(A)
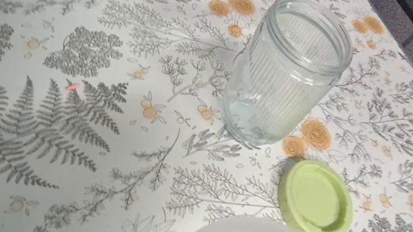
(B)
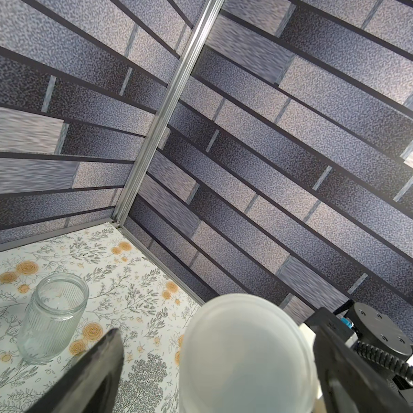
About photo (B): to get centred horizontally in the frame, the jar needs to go right.
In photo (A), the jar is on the right.
